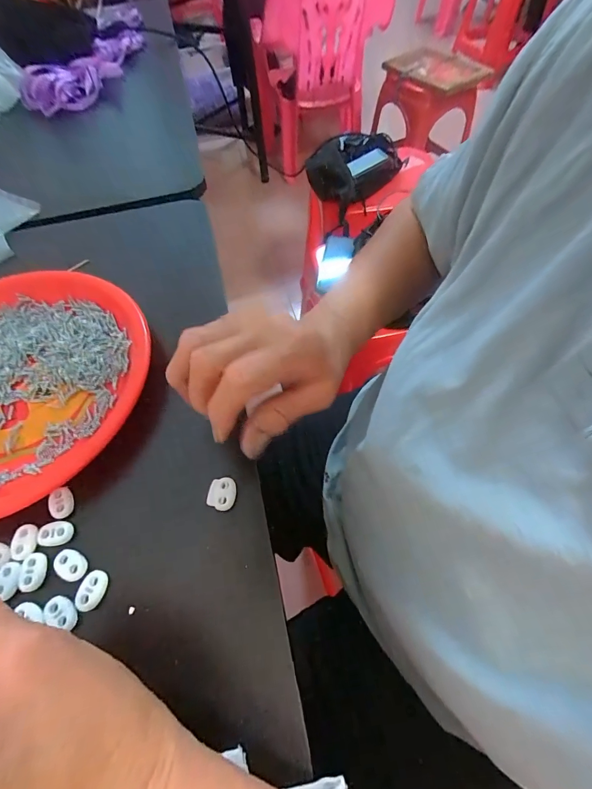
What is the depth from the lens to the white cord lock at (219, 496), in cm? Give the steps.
Edge pixels: (223, 477), (223, 512)
Physical size parallel to the image plane: about 2.5 cm
Size in the image = 512 - 477 = 35 px
Focal length: about 360 px
Depth = focal length * physical size / size in the image = 360 * 2.5 / 35 = 25.7 cm
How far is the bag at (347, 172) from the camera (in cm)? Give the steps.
Edge pixels: (317, 197), (388, 136)
Physical size parallel to the image plane: about 23.1 cm
Size in the image = sqrt((388 - 317)^2 + (197 - 136)^2) = 94 px
Depth = focal length * physical size / size in the image = 360 * 23.1 / 94 = 88.5 cm
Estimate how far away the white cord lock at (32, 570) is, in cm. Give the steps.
Edge pixels: (37, 552), (29, 592)
Physical size parallel to the image plane: about 2.7 cm
Size in the image = sqrt((37 - 29)^2 + (592 - 552)^2) = 41 px
Depth = focal length * physical size / size in the image = 360 * 2.7 / 41 = 23.7 cm
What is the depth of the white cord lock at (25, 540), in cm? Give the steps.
Edge pixels: (24, 524), (24, 560)
Physical size parallel to the image plane: about 2.4 cm
Size in the image = 560 - 524 = 36 px
Depth = focal length * physical size / size in the image = 360 * 2.4 / 36 = 24.0 cm
